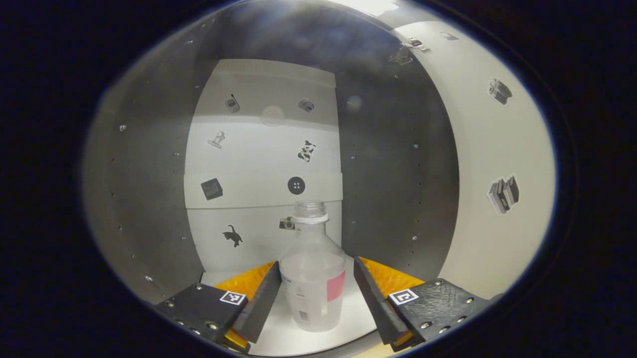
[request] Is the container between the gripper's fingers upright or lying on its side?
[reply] Upright
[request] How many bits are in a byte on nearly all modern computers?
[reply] Eight
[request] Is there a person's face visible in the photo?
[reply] No
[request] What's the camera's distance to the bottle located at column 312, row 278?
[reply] 0.113m
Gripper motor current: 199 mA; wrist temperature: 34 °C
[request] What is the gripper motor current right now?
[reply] The gripper motor current is 199 mA.
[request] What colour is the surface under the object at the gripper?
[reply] White
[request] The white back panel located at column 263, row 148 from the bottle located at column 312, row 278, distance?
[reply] 0.296m
